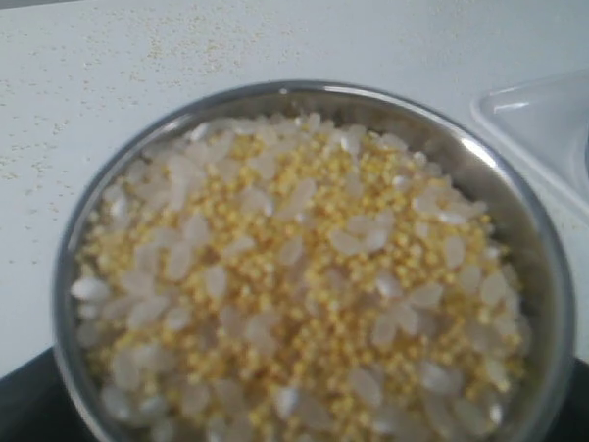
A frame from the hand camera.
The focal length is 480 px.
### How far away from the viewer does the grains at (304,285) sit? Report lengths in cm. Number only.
7.5

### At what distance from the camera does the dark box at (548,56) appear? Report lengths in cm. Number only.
not in frame

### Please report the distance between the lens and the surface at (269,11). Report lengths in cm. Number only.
45.7

